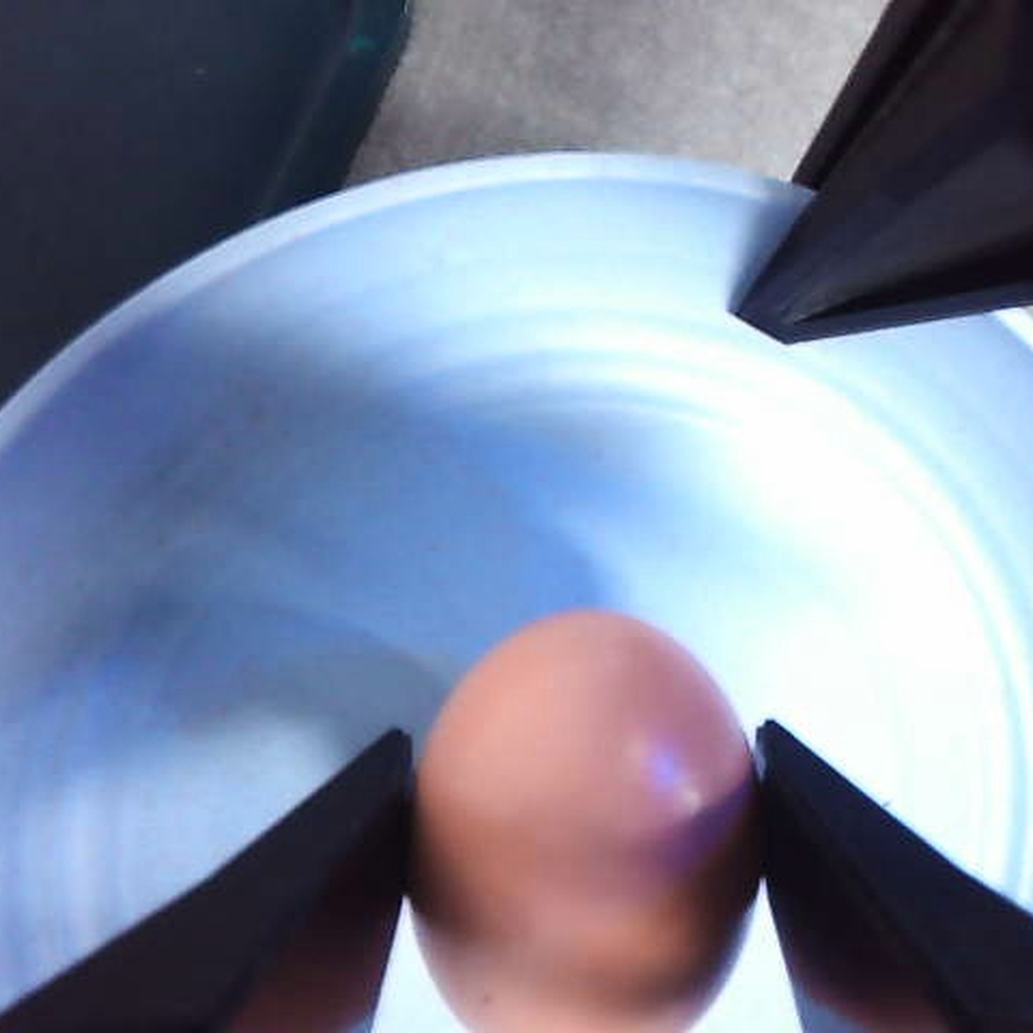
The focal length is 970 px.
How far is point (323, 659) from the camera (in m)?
0.18
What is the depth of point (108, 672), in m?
0.16
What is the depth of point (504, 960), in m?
0.10
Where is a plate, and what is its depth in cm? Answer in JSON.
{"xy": [457, 403], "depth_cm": 17.0}
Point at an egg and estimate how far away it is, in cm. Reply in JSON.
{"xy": [586, 851], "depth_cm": 9.7}
